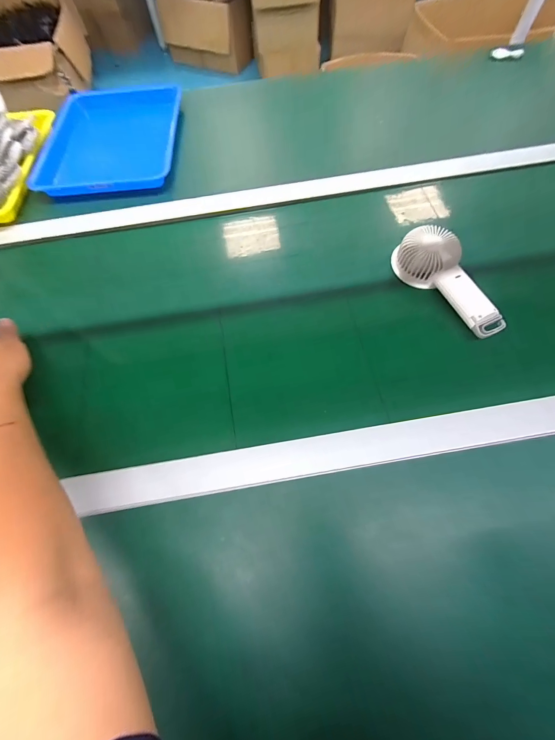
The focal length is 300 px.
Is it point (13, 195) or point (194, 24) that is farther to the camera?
point (194, 24)

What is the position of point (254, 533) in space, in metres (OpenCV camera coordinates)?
(-0.038, 0.274, 0.501)

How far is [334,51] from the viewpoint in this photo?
1.799 meters

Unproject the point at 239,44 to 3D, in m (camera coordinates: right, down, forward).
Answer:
(-0.250, -2.132, 1.954)

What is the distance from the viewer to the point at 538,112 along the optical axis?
785 mm

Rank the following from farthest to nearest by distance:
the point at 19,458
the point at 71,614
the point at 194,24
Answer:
the point at 194,24 > the point at 19,458 > the point at 71,614

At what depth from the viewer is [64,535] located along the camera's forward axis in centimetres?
22.9

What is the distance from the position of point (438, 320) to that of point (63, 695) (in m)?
0.506

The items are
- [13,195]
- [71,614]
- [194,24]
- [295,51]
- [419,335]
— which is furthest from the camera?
[194,24]

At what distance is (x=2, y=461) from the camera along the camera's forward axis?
0.818 ft

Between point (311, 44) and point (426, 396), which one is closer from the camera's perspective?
point (426, 396)

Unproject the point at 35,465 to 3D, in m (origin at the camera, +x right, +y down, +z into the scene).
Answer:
(-0.214, 0.085, 0.264)

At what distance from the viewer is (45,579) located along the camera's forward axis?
195 millimetres

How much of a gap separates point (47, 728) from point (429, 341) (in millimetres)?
504

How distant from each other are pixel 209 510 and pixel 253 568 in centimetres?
11.3

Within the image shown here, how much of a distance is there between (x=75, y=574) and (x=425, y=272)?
0.490 m

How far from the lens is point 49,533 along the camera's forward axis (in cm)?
21.9

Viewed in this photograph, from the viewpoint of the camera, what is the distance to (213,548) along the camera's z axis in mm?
471

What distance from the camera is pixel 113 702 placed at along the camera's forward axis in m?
0.168

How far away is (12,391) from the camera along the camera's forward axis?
332 mm

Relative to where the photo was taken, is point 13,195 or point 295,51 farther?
point 295,51

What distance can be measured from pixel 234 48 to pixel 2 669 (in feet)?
9.591

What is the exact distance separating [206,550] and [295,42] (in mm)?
2446
